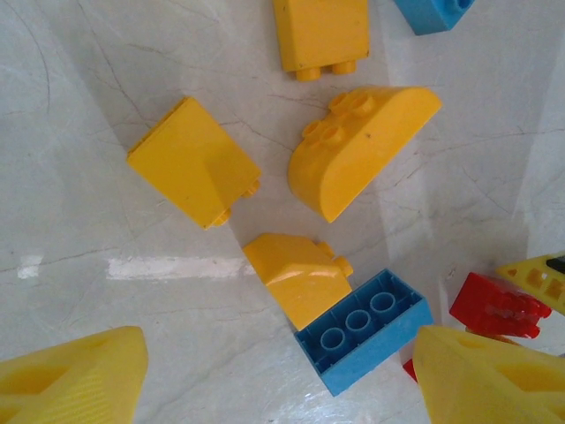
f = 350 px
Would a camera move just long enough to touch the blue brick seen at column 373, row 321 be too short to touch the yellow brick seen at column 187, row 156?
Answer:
no
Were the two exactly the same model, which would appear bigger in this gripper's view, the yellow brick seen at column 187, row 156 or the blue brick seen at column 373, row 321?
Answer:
the yellow brick
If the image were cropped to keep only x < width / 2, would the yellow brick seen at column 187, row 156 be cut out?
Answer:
no
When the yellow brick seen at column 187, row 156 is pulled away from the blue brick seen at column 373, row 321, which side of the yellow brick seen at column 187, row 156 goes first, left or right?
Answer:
left
